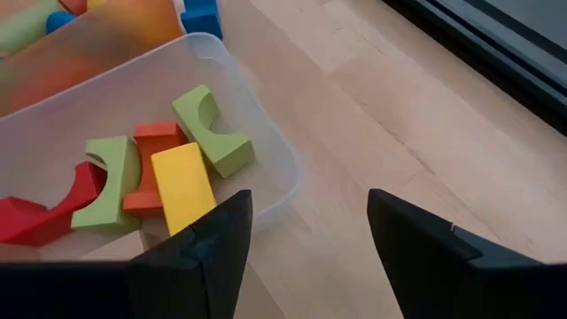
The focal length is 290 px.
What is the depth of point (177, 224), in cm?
17.0
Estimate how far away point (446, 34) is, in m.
0.256
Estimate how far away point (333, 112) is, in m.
0.238
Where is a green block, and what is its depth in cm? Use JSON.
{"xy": [227, 149], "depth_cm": 19.6}
